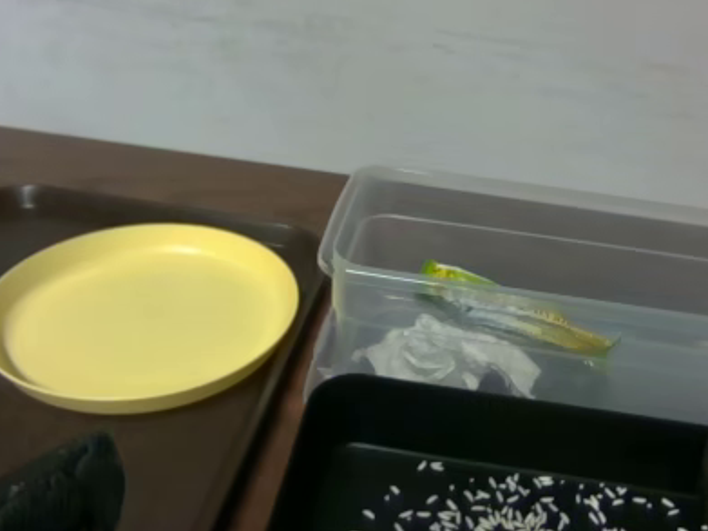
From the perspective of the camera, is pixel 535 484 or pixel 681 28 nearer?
pixel 535 484

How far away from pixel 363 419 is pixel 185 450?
0.298 feet

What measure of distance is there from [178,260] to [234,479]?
0.20 metres

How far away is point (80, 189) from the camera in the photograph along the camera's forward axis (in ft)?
1.65

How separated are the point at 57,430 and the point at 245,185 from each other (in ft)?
1.03

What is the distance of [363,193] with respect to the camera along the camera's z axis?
36.0cm

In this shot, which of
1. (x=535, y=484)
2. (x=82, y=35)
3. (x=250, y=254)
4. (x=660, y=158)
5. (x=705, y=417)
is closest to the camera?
(x=535, y=484)

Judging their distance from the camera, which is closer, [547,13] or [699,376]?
[699,376]

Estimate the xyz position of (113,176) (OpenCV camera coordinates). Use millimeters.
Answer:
(-226, -84, 571)

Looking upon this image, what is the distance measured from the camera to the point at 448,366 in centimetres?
32.3

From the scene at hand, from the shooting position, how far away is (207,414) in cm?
32.4

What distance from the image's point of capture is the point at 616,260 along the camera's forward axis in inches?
14.82

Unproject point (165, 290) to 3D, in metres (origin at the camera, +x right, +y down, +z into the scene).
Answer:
(-0.128, 0.017, 0.414)

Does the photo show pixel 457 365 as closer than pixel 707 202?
Yes

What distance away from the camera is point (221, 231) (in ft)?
1.48

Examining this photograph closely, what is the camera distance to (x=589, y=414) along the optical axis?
279mm

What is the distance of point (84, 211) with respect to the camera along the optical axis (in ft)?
1.63

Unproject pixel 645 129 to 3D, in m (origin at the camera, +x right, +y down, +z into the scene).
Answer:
(0.276, -0.129, 0.536)

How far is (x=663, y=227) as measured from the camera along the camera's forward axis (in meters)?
0.36

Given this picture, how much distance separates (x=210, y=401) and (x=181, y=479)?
5.1cm

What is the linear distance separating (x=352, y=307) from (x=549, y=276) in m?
0.15

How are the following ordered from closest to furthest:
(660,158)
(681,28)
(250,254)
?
(250,254) < (681,28) < (660,158)

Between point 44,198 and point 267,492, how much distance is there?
34.3 cm
